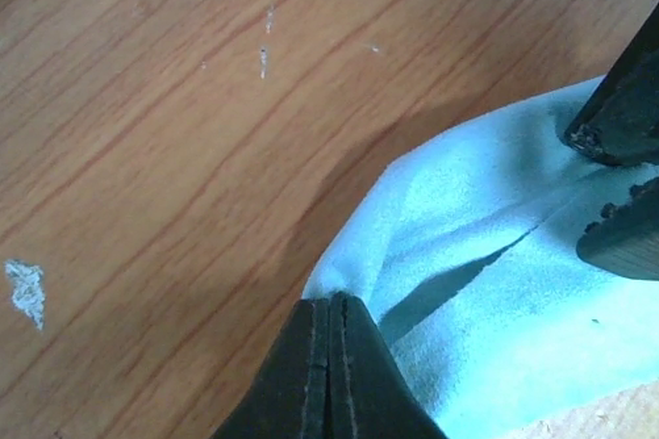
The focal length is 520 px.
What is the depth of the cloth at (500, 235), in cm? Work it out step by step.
Physical size ≈ 5.9 cm
Edges: (456, 128), (570, 406)
Size in pixels = √((570 - 456)² + (406 - 128)²) = 300 px
Depth = focal length × physical size / size in pixels = 520 × 5.9 / 300 = 10.2 cm
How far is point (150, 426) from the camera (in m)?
0.094
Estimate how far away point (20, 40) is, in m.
0.100
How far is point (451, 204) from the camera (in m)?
0.101
